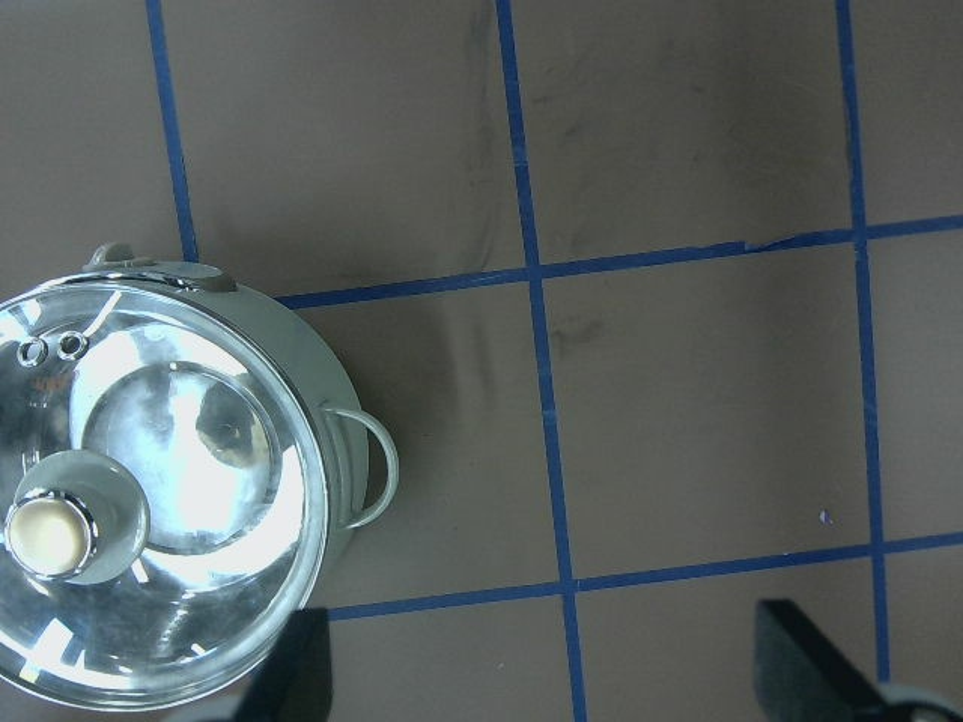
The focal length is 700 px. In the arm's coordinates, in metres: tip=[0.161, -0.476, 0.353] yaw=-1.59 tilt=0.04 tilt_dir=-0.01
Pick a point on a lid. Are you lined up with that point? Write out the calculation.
Lid: at (166, 503)
Spot straight below the gripper: (503, 412)
Gap right in the picture ≈ -0.206 m
Gap up in the picture ≈ -0.039 m
Picture right, in the arm's axes = (cos(yaw), sin(yaw)) = (cos(-1.59), sin(-1.59)) = (-0.019, -1.000)
Picture up, in the arm's axes = (-sin(yaw), cos(yaw)) = (1.000, -0.019)
Move = gap right · picture right + gap up · picture up = -0.206 · (-0.019, -1.000) + (-0.039) · (1.000, -0.019) = (-0.035, 0.207) m
Goal = tip + move = (0.161, -0.476) + (-0.035, 0.207) = (0.126, -0.269) m
Length of the move = √((-0.035)² + 0.207²) = 0.210 m
Lined up (within 0.02 m)? 0.210 ≥ 0.02, so no
